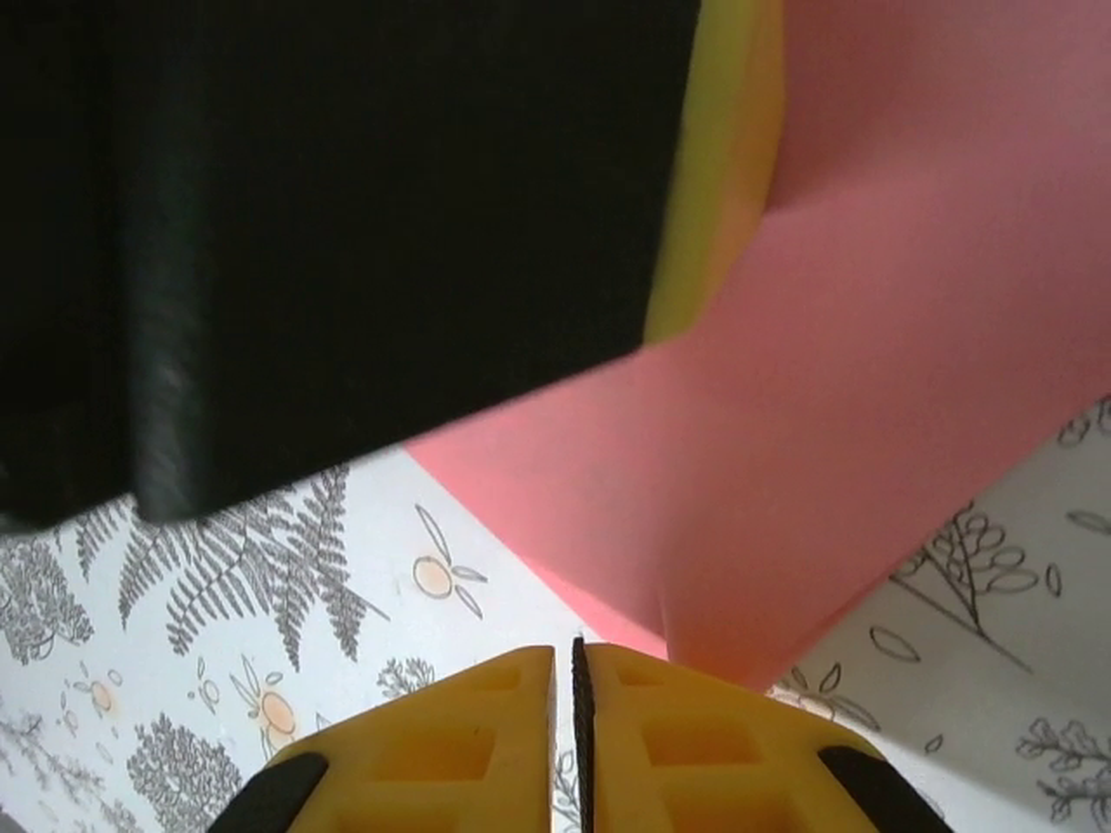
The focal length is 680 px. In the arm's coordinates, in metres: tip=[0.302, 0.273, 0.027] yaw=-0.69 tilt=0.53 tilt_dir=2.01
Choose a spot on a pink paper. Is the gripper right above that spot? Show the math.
Pink paper: at (712, 493)
Where the gripper would land: (613, 623)
Offset right in the picture ≈ 0.018 m
Offset up in the picture ≈ 0.029 m
Picture right, in the arm's axes = (cos(yaw), sin(yaw)) = (cos(-0.69), sin(-0.69)) = (0.771, -0.637)
Picture up, in the arm's axes = (-sin(yaw), cos(yaw)) = (0.637, 0.771)
Move = offset right × picture right + offset up × picture up = 0.018 × (0.771, -0.637) + 0.029 × (0.637, 0.771) = (0.032, 0.011) m
Goal = tip + move = (0.302, 0.273) + (0.032, 0.011) = (0.334, 0.284) m
Length of the move = √(0.032² + 0.011²) = 0.034 m
Lined up (within 0.02 m)? 0.034 ≥ 0.02, so no
